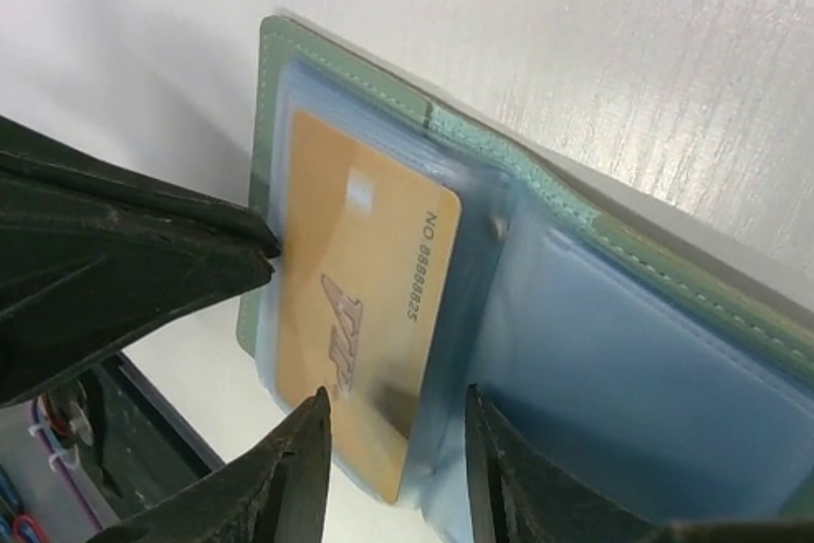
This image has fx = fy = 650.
Which direction and how far sideways to align the fingertips with the card holder at (705, 406) (inches)? Return JSON. Positive means left.
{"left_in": -2}

Is the arm lined up on the gold card at (371, 230), give or take 0.6 inches? Return JSON.
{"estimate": false}

